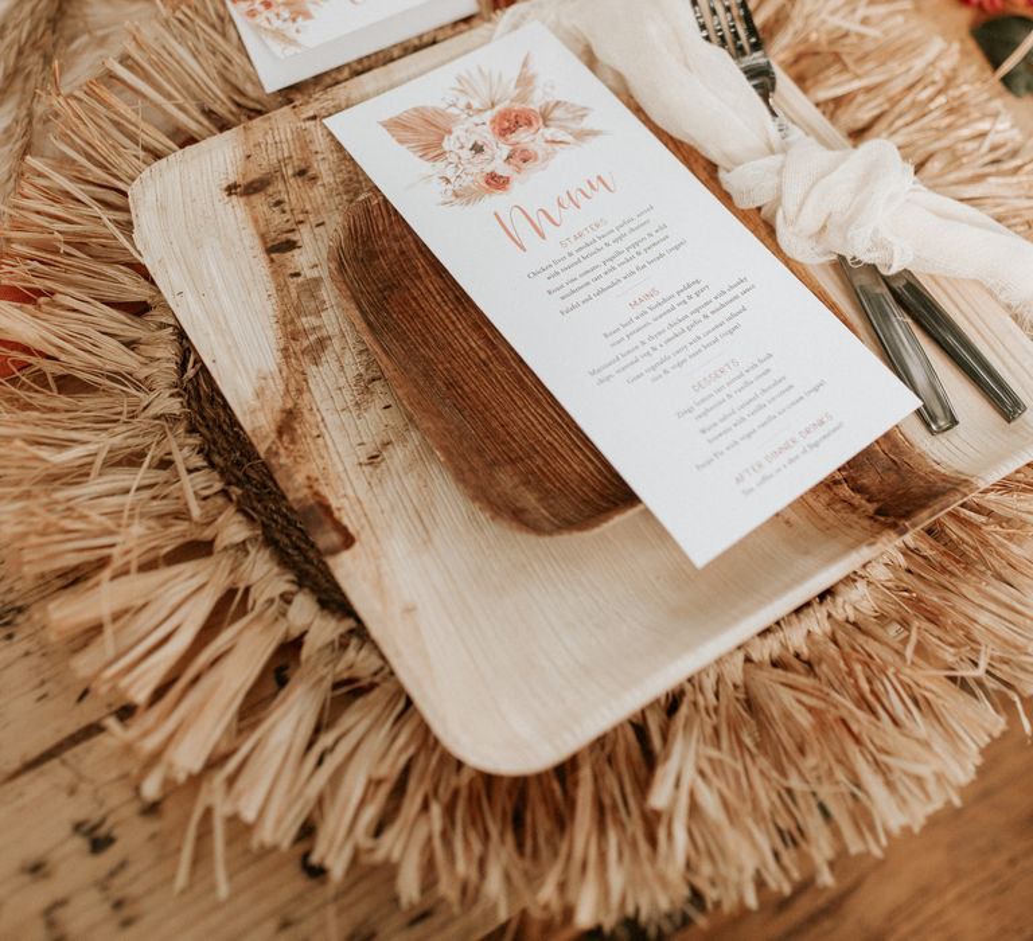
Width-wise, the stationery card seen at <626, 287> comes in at 3.4 inches.
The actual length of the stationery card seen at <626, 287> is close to 7.8 inches.
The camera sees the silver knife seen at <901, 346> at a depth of 15.7 inches.
